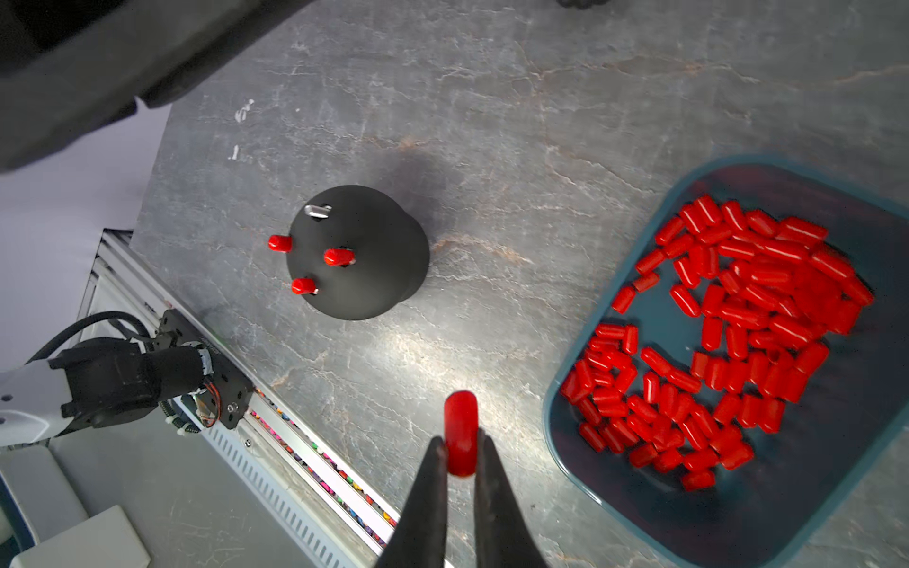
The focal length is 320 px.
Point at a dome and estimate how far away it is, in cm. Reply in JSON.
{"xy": [358, 255], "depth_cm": 25.3}
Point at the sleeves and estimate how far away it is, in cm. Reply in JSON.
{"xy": [727, 315], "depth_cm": 24.2}
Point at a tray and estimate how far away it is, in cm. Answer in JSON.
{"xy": [738, 516], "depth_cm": 23.8}
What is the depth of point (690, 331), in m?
0.264
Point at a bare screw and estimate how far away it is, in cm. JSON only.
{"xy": [316, 212], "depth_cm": 25.0}
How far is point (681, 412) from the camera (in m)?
0.257
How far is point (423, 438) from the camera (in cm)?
34.8
